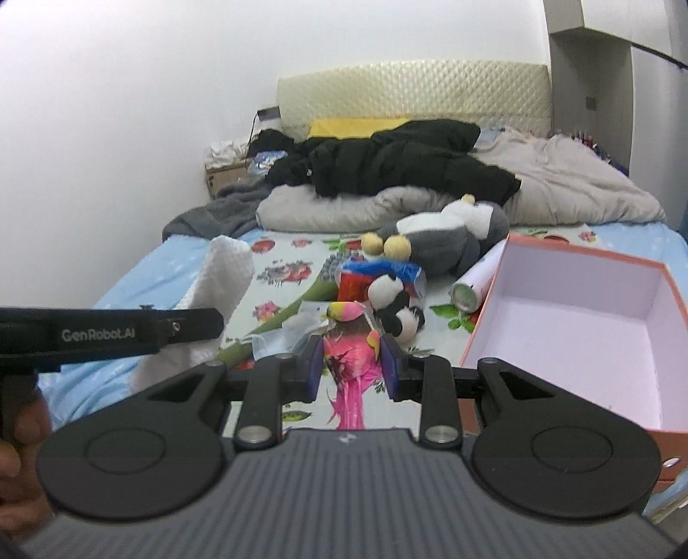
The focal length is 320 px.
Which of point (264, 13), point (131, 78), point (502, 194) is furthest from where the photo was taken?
point (264, 13)

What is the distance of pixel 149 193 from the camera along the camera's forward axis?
1450 mm

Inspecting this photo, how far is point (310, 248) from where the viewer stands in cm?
78.4

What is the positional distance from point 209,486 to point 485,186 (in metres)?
0.77

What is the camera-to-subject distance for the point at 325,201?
914mm

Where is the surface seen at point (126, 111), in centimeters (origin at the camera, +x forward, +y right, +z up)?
(119.6, -113.9, 78.8)

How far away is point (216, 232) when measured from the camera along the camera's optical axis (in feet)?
3.01

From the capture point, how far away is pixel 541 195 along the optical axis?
0.72 meters

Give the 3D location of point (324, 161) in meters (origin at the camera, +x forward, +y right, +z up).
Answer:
(0.873, -0.072, 0.295)

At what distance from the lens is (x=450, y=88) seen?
172.2cm

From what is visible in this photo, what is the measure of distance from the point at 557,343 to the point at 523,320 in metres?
0.08

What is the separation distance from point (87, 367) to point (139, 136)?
4.423 feet

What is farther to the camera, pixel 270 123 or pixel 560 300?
pixel 270 123

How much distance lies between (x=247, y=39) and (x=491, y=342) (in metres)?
2.39

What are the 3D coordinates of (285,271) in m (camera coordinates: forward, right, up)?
(0.710, -0.144, -0.012)

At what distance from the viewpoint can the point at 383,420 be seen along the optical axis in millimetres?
364

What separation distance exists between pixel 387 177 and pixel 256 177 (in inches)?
27.13

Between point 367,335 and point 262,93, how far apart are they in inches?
91.79

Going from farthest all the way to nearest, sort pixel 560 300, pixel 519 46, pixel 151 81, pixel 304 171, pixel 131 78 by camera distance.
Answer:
1. pixel 519 46
2. pixel 151 81
3. pixel 131 78
4. pixel 304 171
5. pixel 560 300

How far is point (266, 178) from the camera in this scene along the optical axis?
123.1cm

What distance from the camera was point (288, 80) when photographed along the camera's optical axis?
188.8 centimetres

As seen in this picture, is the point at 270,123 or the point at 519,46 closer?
the point at 519,46

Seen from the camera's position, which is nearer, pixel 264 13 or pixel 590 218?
pixel 590 218
